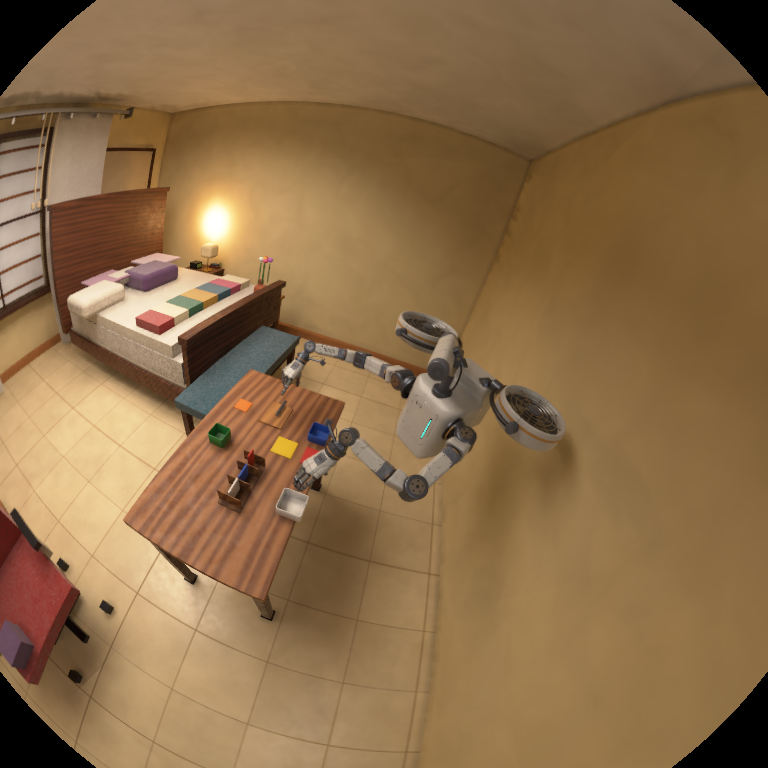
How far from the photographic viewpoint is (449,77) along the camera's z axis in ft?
3.750

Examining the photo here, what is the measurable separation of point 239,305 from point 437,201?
7.462 ft

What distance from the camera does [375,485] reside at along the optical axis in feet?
7.118

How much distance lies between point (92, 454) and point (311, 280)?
119.09 inches

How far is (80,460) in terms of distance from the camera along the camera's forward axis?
128.7 cm

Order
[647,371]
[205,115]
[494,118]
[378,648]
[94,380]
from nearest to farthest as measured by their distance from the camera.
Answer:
[647,371]
[378,648]
[494,118]
[94,380]
[205,115]

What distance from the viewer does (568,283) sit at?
130.2 cm

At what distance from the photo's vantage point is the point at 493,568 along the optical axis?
1.144m

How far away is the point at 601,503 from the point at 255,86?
13.552ft

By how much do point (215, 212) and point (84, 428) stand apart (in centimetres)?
307.4

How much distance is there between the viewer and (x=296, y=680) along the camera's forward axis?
0.884 metres

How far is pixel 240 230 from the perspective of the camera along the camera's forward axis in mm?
3077

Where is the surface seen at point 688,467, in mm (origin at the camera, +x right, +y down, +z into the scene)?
(788, 216, 424)

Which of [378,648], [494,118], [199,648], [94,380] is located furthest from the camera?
[94,380]

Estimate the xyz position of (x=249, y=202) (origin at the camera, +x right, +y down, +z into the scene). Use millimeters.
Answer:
(-1693, -2284, 2866)

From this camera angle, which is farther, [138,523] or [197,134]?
[197,134]

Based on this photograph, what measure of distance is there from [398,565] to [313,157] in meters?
3.987

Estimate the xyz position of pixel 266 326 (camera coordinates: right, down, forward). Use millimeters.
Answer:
(-1250, -612, 2863)

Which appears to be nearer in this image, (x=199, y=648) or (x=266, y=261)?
(x=199, y=648)

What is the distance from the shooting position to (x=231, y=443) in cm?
113.0

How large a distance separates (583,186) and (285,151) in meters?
3.113

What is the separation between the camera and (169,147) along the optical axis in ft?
7.775

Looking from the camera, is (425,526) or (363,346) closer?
(425,526)
